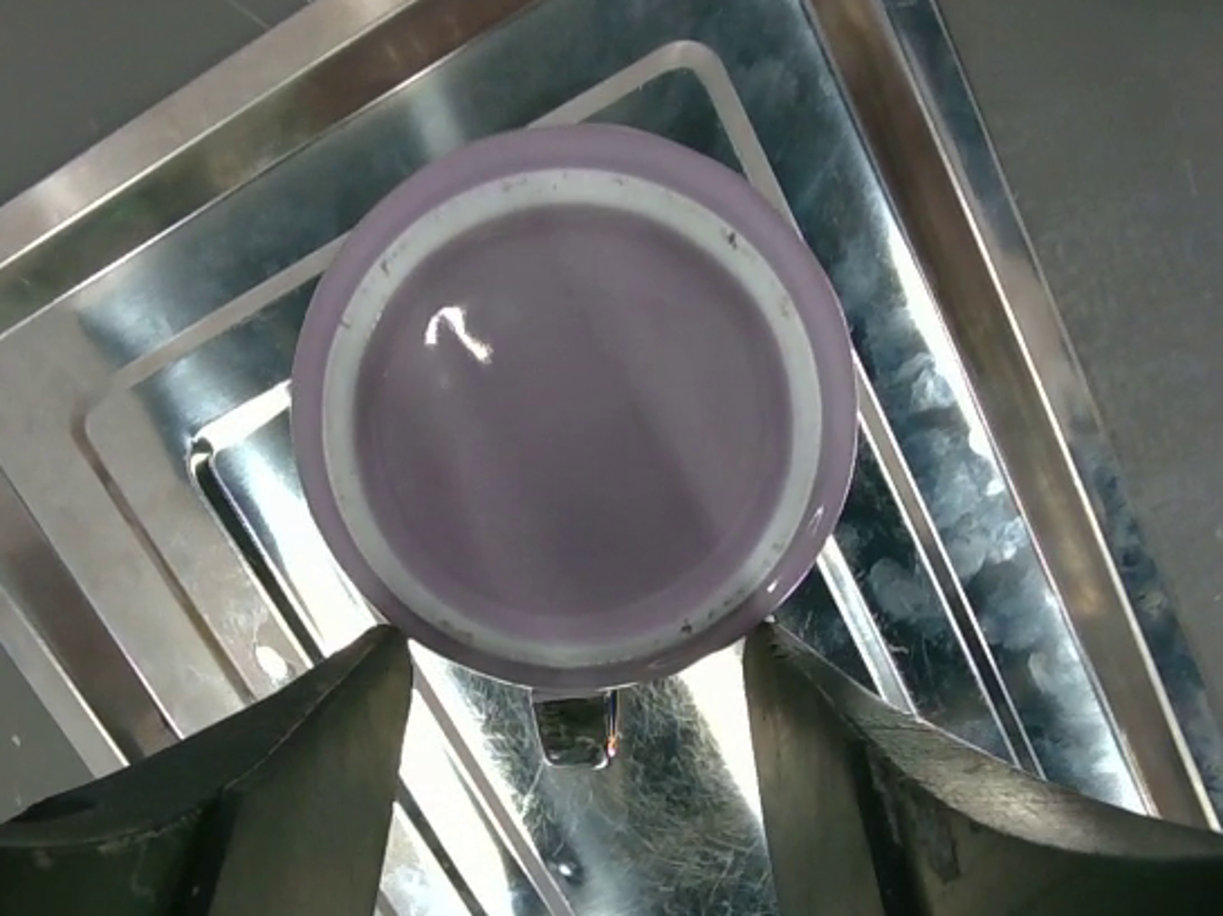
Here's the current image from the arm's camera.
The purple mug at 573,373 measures seventy-eight millimetres across.
